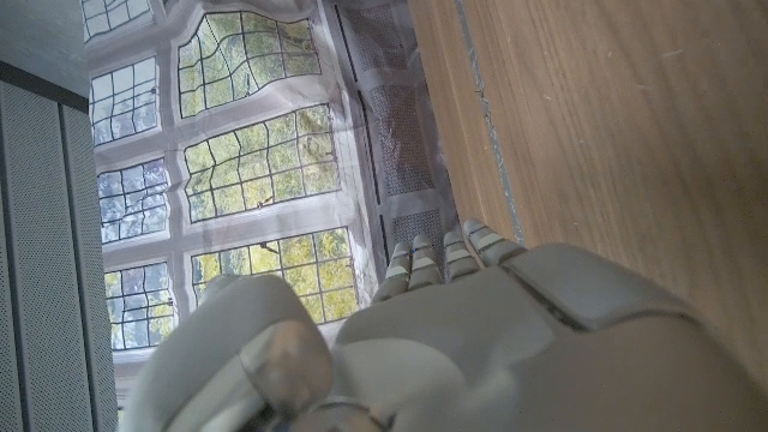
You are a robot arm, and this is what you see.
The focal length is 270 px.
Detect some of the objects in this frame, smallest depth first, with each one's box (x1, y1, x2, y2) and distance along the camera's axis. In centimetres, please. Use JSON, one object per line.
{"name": "leaded glass window", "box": [192, 228, 356, 324], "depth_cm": 51.8}
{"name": "leaded glass window", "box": [185, 106, 340, 222], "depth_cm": 52.1}
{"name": "grey perforated panel", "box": [370, 85, 433, 196], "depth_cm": 52.3}
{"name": "grey perforated panel", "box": [392, 209, 445, 272], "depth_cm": 52.7}
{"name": "leaded glass window", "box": [179, 12, 320, 118], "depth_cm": 54.8}
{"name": "grey perforated panel", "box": [346, 5, 407, 71], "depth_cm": 56.5}
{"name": "leaded glass window", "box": [104, 263, 174, 350], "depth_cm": 58.9}
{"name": "leaded glass window", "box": [97, 158, 168, 244], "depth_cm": 62.5}
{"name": "leaded glass window", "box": [90, 58, 157, 145], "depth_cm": 63.4}
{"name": "grey perforated panel", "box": [62, 107, 118, 431], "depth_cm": 117.8}

